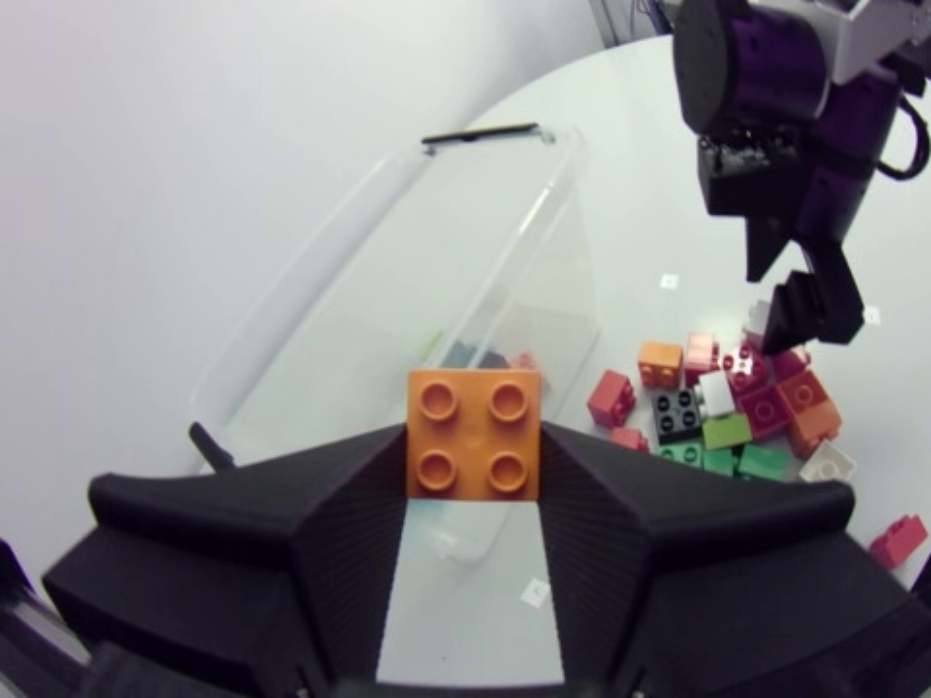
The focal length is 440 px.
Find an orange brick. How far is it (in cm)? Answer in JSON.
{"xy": [474, 408], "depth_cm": 9.9}
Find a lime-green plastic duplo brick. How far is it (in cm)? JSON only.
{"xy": [718, 458], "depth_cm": 23.1}
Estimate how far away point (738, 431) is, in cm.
23.5
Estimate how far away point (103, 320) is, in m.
0.384
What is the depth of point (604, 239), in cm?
43.9
